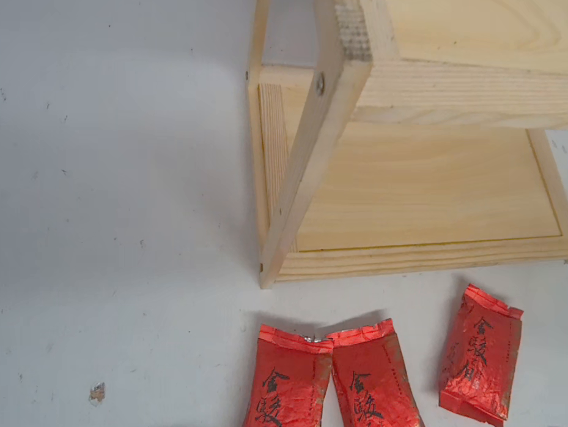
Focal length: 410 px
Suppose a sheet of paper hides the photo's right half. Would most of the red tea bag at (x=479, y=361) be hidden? yes
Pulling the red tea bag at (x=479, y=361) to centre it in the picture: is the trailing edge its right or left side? right
